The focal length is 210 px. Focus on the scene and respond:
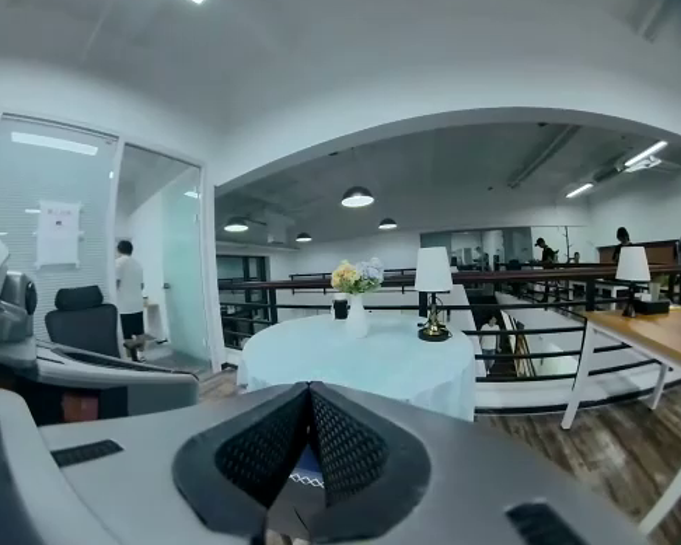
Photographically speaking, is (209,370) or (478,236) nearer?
(209,370)

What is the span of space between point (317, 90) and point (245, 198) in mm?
3736

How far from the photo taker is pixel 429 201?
17.992 ft

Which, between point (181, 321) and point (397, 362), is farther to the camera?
point (181, 321)

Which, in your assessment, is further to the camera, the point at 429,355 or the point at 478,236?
the point at 478,236

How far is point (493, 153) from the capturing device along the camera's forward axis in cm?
377.0

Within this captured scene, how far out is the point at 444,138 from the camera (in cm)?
346.2

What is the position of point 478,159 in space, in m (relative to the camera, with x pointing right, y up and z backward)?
(3.085, 2.469, -4.028)

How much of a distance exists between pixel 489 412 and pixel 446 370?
1.220m

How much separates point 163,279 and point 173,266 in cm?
33.2

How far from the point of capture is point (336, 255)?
250.13 inches

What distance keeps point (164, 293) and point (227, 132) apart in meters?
2.203

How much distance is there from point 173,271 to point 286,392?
9.291ft

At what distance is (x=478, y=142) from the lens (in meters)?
3.491

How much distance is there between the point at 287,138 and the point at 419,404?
2137 millimetres

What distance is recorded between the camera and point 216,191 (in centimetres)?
217.9

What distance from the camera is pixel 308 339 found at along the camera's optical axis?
0.903 metres

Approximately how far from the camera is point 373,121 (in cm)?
147.3

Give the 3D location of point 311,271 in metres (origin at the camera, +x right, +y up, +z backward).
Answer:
(-0.900, 0.042, -6.619)

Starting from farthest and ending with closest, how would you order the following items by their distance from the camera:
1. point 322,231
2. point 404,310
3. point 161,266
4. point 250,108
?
point 322,231
point 161,266
point 250,108
point 404,310

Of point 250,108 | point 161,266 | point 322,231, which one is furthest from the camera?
point 322,231

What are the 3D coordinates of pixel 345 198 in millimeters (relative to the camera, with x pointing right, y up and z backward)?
(93, 1173, -3267)

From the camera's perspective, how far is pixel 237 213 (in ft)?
14.748
